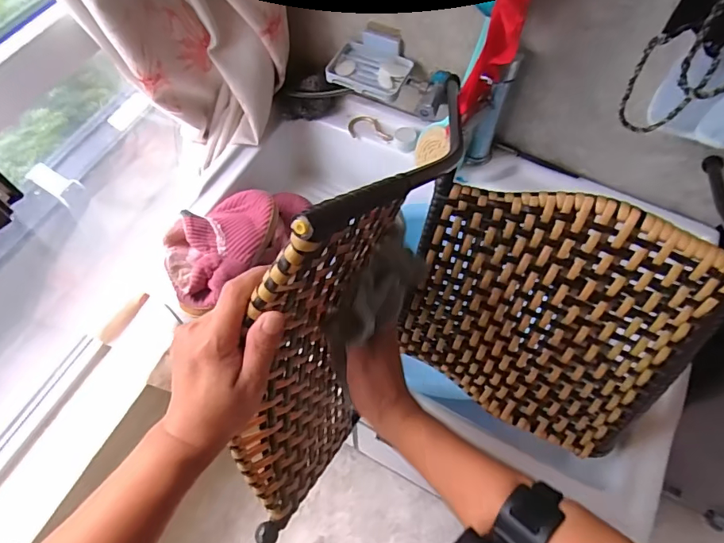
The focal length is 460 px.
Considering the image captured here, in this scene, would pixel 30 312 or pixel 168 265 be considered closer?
pixel 168 265

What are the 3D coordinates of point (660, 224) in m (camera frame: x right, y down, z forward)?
(0.276, -0.044, 0.427)

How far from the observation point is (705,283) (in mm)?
433

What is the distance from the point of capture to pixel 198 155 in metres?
0.998

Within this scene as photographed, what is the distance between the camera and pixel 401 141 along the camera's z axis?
83.6 cm

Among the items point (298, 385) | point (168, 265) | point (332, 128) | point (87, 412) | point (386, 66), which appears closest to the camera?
point (298, 385)

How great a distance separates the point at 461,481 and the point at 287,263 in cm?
22.5

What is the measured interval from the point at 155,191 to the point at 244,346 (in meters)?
0.866

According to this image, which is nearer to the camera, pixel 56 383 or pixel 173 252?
pixel 173 252

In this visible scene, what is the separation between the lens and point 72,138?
1.017 metres

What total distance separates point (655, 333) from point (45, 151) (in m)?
1.143

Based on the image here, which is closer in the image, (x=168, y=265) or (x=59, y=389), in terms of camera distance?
(x=168, y=265)

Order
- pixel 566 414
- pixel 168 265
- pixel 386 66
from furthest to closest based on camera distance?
pixel 386 66
pixel 168 265
pixel 566 414

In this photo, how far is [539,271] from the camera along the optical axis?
0.493 metres

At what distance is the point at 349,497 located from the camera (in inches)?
49.69

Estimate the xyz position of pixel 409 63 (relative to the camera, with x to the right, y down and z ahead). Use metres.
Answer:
(0.077, -0.339, 0.754)

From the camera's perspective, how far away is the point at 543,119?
29.34 inches

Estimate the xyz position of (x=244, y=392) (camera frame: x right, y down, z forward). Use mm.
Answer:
(-79, 82, 314)

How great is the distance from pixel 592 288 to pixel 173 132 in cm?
89.1

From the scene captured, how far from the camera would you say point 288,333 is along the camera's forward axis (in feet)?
1.186

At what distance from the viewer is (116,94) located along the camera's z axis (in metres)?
1.044

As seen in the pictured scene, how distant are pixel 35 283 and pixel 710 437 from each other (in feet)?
6.102

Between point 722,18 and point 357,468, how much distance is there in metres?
1.255
